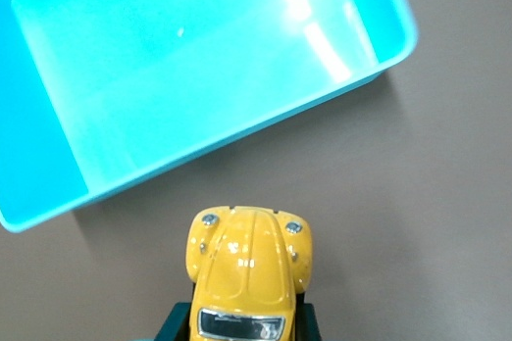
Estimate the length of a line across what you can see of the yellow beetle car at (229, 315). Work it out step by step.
Physical size ≈ 3.7 cm
Opposite edges: (191, 314), (294, 318)
Size in the image = √((294 − 191)² + (318 − 314)²) = 103 px
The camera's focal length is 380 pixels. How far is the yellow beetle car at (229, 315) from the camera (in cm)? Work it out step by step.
Depth = focal length × physical size ÷ size in the image = 380 × 3.7 ÷ 103 = 13.7 cm
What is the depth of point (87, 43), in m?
0.37
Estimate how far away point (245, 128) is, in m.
0.28
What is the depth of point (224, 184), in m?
0.36
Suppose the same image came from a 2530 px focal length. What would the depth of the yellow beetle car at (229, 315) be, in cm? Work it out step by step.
Depth = focal length × physical size ÷ size in the image = 2530 × 3.7 ÷ 103 = 90.9 cm
